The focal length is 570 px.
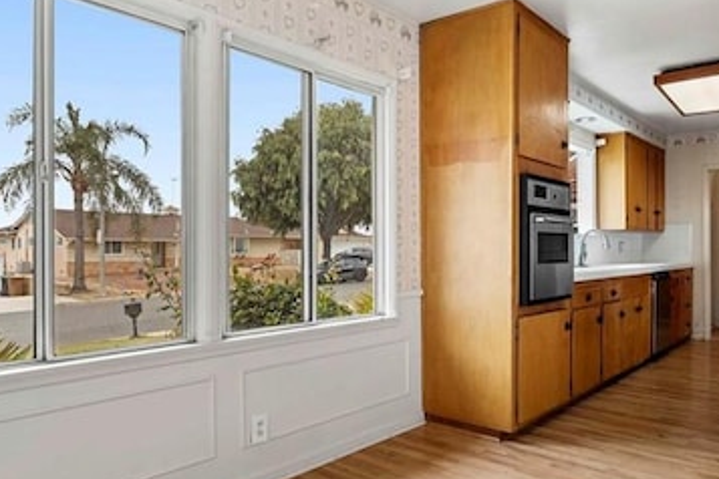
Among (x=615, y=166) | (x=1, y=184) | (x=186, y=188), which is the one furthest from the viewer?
(x=615, y=166)

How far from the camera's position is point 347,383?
9.80 ft

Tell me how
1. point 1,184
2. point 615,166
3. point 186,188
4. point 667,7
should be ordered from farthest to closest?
1. point 615,166
2. point 667,7
3. point 186,188
4. point 1,184

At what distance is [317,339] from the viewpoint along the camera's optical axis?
2853mm

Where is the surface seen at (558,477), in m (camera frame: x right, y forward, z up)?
(0.93, 2.47, -1.10)

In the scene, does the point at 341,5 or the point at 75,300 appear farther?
the point at 341,5

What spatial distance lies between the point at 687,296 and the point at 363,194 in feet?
14.3

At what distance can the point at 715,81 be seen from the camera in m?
3.83

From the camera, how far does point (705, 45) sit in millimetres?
3475

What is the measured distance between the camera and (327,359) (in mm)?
2898

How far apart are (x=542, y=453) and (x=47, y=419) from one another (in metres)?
2.17

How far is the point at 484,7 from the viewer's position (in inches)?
123

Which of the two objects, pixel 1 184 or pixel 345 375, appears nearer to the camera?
pixel 1 184

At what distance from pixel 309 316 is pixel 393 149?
1067 mm

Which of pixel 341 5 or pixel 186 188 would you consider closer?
pixel 186 188

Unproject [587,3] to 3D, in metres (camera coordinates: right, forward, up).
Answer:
(1.27, 3.01, 1.31)

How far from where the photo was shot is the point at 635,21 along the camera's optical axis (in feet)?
10.5

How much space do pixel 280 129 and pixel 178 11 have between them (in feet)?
2.25

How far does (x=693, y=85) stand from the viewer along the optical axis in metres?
3.93

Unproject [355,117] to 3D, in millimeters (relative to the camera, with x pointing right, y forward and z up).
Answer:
(4, 3264, 688)

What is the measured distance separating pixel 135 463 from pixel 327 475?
2.81ft

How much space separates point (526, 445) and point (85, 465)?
2.03 m

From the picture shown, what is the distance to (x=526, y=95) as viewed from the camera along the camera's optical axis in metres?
3.12
